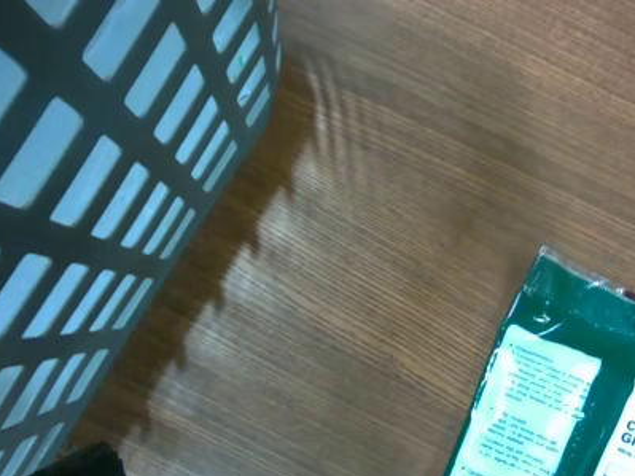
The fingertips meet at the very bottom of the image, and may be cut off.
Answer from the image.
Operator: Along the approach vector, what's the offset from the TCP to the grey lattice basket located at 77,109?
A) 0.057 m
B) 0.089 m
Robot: A
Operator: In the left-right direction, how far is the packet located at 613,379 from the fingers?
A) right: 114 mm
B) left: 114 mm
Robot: A
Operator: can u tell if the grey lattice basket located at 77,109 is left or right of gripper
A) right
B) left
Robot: B
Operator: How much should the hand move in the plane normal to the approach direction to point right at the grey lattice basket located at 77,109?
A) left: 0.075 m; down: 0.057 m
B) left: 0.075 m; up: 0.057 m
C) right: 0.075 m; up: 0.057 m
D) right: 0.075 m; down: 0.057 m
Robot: B
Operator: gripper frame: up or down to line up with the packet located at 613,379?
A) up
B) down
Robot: B
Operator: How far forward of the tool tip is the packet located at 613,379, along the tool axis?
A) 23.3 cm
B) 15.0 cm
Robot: B
